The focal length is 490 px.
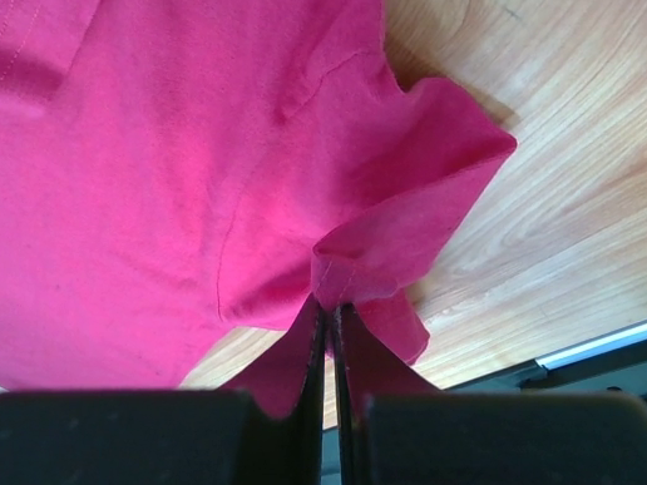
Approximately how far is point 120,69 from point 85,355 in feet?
1.055

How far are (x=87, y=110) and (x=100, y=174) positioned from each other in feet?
0.121

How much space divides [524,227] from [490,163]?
45mm

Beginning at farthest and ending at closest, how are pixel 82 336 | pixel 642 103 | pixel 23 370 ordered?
1. pixel 23 370
2. pixel 82 336
3. pixel 642 103

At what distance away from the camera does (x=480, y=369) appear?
0.889 ft

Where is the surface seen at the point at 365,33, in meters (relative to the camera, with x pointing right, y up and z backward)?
(0.012, 0.059, -0.136)

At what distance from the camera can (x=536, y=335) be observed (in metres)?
0.233

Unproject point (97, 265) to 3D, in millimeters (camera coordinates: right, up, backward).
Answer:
(-133, -13, -288)

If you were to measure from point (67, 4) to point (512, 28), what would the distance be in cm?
13.8

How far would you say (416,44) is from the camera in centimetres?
13.8

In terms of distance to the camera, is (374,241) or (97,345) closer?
(374,241)

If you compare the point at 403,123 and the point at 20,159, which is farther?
the point at 20,159

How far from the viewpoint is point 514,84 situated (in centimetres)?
13.9

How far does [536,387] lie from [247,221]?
176mm

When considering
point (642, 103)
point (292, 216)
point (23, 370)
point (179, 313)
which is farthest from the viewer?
point (23, 370)

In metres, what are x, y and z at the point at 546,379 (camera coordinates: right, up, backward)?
(0.117, -0.072, -0.253)

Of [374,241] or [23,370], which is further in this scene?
[23,370]

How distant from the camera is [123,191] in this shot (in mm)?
227

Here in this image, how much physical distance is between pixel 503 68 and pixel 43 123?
183mm

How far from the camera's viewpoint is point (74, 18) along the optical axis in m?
0.159

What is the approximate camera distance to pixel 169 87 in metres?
0.173

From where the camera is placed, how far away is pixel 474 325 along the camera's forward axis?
239 millimetres

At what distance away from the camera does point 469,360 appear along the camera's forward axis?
26.7 cm
